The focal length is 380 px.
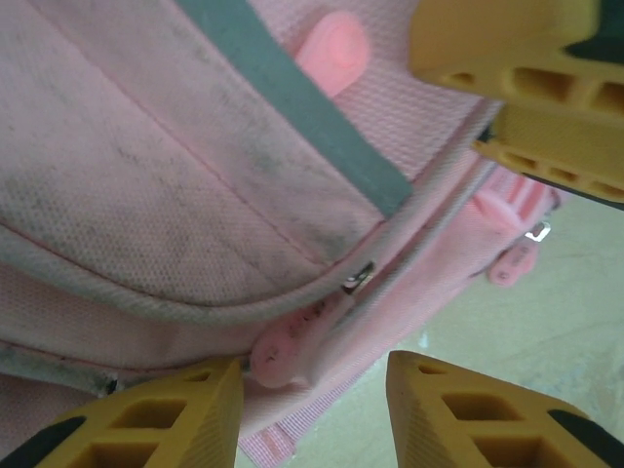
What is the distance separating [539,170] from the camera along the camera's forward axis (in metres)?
0.098

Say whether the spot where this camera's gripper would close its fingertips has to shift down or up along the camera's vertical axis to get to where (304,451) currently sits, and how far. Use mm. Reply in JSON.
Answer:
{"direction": "down", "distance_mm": 63}

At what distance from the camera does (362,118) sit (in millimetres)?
80

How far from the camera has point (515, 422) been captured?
6.1cm

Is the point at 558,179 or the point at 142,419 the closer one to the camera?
the point at 142,419

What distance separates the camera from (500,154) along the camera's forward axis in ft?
0.324

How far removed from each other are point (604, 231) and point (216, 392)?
0.866 ft

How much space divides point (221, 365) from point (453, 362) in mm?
153

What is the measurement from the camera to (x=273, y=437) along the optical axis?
0.517 ft

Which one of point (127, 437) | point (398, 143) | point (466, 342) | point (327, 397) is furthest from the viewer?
point (466, 342)

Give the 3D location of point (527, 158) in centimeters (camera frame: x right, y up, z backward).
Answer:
(5.3, 1.8, -9.2)

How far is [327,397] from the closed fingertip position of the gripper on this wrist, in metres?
0.080

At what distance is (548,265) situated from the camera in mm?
221

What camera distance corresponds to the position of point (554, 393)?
0.740 ft

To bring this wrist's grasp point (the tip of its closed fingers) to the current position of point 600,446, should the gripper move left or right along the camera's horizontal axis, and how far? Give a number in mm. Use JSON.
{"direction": "right", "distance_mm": 40}

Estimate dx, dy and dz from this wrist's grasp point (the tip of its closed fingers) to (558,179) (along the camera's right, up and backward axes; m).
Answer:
(0.062, 0.048, -0.004)

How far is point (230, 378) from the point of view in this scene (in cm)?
8.4

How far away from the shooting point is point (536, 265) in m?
0.218

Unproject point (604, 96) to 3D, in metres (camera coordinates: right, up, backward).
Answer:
(0.045, 0.021, -0.057)

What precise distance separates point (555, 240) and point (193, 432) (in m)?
0.232

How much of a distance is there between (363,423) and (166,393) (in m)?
0.133

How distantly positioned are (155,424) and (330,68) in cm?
7.7

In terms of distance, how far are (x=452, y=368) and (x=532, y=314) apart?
0.557 ft

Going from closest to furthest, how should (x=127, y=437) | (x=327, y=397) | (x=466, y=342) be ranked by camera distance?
(x=127, y=437) → (x=327, y=397) → (x=466, y=342)

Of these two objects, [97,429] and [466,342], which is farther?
[466,342]

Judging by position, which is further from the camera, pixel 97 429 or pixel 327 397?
pixel 327 397

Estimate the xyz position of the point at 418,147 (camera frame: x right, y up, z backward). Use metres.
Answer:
(0.025, 0.019, -0.085)
